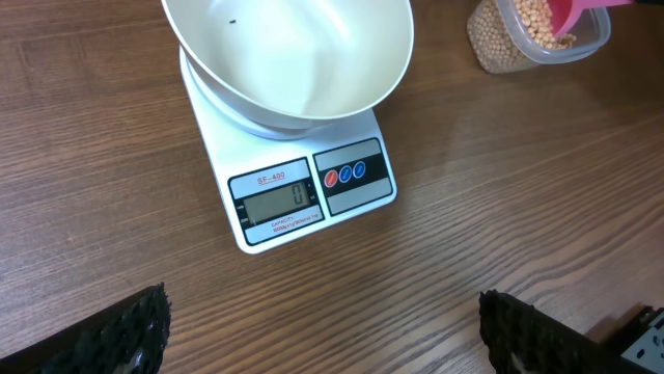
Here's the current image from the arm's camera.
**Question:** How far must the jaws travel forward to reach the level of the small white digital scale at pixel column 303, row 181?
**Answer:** 18.2 centimeters

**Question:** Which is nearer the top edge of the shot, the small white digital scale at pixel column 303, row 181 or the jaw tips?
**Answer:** The small white digital scale at pixel column 303, row 181

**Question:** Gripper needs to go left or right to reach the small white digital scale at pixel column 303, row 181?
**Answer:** Left

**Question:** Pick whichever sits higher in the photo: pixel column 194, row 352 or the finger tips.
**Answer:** The finger tips

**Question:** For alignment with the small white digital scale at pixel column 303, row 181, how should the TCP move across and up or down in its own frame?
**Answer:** Left: 2.4 centimeters; down: 4.6 centimeters

